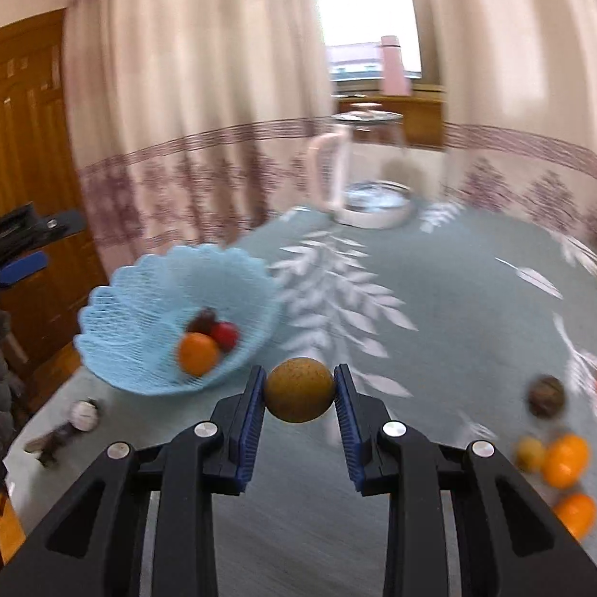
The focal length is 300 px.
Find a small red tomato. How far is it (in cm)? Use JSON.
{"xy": [224, 333], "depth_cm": 28.1}
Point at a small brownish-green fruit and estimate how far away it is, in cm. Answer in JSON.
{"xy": [530, 452], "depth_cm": 14.2}
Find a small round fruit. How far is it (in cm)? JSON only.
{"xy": [301, 387], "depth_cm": 10.9}
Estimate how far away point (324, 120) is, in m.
0.61
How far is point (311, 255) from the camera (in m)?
0.42
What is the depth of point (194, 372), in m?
0.25
